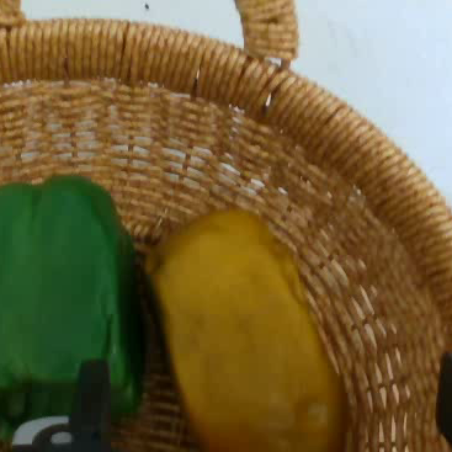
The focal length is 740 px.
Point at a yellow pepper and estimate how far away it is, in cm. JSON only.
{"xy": [244, 338], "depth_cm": 23.1}
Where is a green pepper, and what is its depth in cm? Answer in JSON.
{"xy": [32, 302], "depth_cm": 22.5}
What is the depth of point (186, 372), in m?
0.23
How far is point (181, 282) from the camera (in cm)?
24.0
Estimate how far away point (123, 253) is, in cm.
24.5
